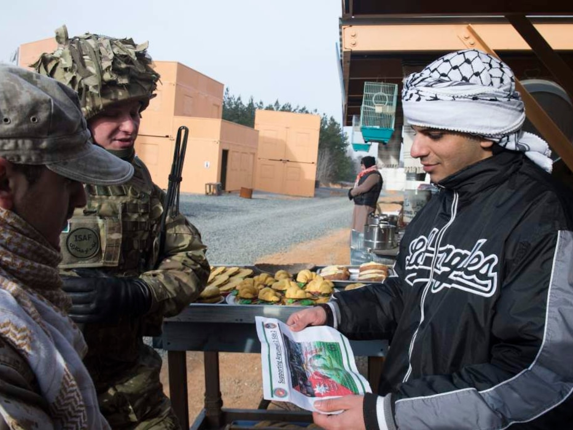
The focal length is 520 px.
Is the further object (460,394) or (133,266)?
(133,266)

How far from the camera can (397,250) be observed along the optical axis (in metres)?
7.05

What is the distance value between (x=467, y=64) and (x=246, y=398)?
4.08 m

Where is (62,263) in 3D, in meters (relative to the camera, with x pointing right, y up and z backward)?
(-0.99, -0.22, -2.31)

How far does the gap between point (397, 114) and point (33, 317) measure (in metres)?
10.0

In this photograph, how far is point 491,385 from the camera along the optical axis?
1513mm

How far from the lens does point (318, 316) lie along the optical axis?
2.26 metres

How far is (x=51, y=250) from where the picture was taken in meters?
1.21

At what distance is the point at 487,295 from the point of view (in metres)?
1.58

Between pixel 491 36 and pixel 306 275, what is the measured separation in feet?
10.3

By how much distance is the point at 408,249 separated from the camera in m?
2.12

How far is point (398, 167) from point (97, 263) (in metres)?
15.4

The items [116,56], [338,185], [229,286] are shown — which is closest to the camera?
[116,56]

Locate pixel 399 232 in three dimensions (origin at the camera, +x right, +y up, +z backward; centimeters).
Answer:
(219, -34, -1004)

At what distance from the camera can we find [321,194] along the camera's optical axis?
44.5 metres

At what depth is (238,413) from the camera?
13.3 ft

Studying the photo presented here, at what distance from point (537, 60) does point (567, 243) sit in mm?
4694

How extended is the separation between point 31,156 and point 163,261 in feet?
4.91

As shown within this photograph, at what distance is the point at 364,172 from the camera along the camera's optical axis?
458 inches

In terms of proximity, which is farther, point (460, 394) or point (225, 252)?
point (225, 252)

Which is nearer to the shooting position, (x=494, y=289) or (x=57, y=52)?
(x=494, y=289)

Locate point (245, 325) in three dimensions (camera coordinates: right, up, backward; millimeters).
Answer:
(-249, -682, -3193)

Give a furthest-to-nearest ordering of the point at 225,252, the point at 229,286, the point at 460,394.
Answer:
the point at 225,252 > the point at 229,286 > the point at 460,394
